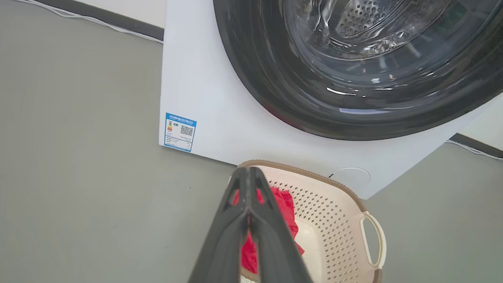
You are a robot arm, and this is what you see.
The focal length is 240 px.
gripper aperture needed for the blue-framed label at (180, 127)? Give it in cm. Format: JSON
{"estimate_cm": 6.9}

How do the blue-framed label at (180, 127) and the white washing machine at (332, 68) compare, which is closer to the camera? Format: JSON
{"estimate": "white washing machine"}

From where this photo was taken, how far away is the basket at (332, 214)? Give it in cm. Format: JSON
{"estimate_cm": 54.3}

